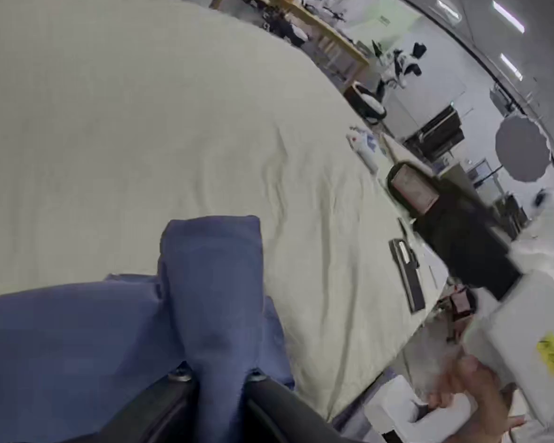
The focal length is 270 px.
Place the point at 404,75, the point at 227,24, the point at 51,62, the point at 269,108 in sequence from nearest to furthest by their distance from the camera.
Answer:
the point at 51,62 → the point at 269,108 → the point at 227,24 → the point at 404,75

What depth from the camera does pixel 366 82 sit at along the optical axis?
4064mm

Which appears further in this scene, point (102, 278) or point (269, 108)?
point (269, 108)

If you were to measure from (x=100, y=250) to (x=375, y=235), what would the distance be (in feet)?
1.57

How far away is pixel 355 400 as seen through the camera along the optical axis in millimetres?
304

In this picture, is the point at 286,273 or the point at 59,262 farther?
the point at 286,273

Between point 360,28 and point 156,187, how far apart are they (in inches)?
224.79

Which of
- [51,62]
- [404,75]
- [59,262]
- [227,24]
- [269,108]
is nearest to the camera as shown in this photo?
[59,262]

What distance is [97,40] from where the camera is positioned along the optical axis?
31.3cm

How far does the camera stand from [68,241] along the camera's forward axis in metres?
0.17

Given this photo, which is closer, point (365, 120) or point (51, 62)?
point (51, 62)

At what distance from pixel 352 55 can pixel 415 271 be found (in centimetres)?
202.9

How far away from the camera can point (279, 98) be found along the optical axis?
0.58 metres

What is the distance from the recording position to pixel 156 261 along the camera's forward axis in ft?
0.71

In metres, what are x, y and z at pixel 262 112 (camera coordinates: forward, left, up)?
(0.486, 0.021, 0.206)

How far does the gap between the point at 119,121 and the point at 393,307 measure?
0.51 meters

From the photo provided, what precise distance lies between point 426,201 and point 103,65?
431mm

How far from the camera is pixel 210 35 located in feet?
1.92

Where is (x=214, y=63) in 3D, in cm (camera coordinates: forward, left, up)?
(49.3, 11.4, 33.5)

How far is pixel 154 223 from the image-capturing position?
23.3 centimetres

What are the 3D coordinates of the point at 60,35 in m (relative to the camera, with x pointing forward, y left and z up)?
(0.266, 0.322, 0.318)

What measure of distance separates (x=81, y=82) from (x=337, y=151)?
0.53 m

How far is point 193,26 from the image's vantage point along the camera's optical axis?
1.871 feet
